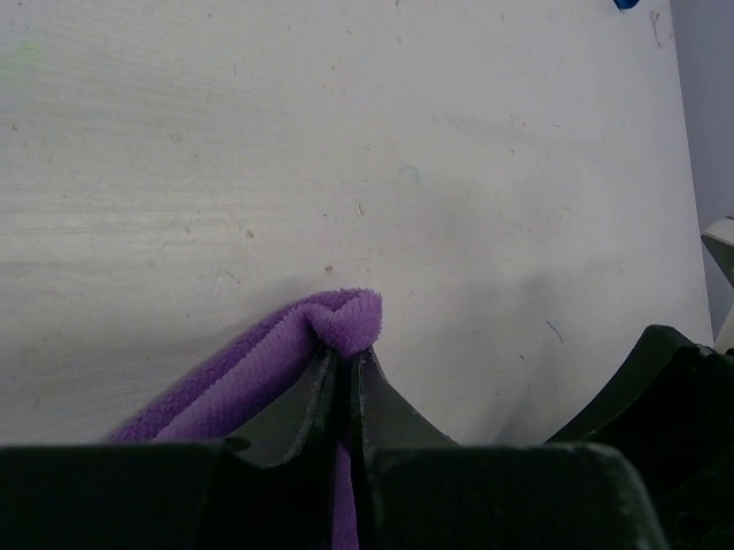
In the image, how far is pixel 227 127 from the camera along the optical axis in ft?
0.472

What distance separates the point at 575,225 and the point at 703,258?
39.2 centimetres

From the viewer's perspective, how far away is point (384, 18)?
0.200 meters

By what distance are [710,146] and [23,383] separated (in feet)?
2.502

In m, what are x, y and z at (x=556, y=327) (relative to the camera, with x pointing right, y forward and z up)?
(0.117, 0.285, -0.031)

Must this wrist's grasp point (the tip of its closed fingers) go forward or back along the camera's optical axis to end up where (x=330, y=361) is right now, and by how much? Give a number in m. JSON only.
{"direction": "back", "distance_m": 0.023}

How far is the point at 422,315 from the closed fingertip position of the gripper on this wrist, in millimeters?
59

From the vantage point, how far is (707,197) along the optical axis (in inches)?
23.95

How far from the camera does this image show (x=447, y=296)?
21.3 cm

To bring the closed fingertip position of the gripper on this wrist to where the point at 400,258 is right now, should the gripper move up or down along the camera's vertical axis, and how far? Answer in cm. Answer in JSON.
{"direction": "up", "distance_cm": 3.3}

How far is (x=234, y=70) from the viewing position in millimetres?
147

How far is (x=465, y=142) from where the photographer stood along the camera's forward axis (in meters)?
0.234

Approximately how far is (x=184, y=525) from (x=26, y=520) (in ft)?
0.035

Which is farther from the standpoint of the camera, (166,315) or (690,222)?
(690,222)

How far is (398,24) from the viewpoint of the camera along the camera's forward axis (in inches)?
8.11

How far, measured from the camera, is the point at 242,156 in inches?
5.78

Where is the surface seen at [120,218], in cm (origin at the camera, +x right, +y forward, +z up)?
(-6.9, 12.0, 1.6)

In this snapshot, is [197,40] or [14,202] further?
[197,40]

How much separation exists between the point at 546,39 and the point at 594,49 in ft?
0.310

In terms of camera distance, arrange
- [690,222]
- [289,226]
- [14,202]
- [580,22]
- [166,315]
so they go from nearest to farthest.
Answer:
[14,202]
[166,315]
[289,226]
[580,22]
[690,222]

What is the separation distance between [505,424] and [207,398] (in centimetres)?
16.6

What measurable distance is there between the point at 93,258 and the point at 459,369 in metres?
0.158

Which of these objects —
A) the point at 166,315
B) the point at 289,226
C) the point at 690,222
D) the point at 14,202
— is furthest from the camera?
the point at 690,222

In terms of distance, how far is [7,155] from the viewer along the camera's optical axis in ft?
0.345

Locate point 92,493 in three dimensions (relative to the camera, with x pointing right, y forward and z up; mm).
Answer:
(-20, 31, -15)

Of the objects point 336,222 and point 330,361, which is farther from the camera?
point 336,222

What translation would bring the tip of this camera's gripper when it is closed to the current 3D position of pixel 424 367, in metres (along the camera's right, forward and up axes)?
(0.030, 0.049, -0.015)
